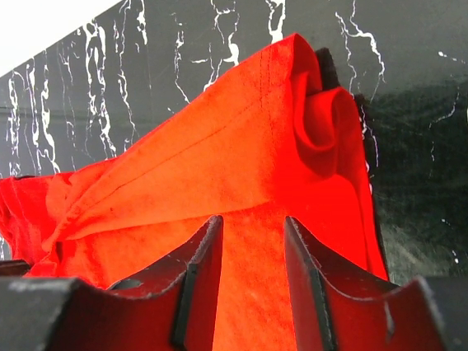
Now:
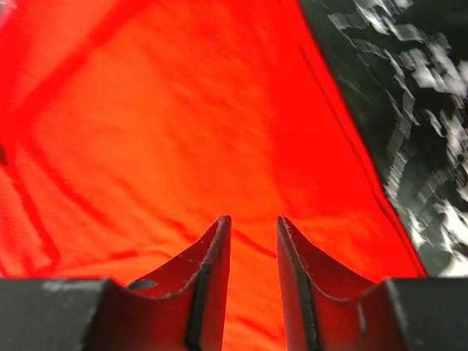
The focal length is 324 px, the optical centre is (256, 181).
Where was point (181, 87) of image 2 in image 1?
[253, 293]
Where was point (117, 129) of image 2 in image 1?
hidden
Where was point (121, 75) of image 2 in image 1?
hidden
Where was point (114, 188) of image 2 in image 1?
hidden
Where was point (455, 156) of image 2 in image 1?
out of view
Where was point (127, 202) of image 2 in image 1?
out of view
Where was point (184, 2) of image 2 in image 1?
[275, 231]
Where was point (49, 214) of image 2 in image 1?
hidden
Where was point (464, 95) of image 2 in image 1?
out of view
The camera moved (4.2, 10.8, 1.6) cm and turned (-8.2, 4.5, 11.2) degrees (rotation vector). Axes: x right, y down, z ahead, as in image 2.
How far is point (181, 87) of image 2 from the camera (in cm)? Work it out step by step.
In image 1: (253, 293)
Lens distortion: small
Corrected for the turn = (253, 293) rotated by (8.2, -4.5, -11.2) degrees = (245, 245)
Parallax in y = 245 − 87 = 158 px
Pixels from centre = 245 − 181 = 64 px
Depth = (focal length × move down − pixels from centre × move ahead) / parallax = (324 × 10.8 − 64 × 1.6) / 158 = (3499.2 − 102.4) / 158 = 3396.8 / 158 = 21.5 cm
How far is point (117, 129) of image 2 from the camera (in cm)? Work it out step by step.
In image 1: hidden, so can't triangulate
Depth ≈ 26.1 cm
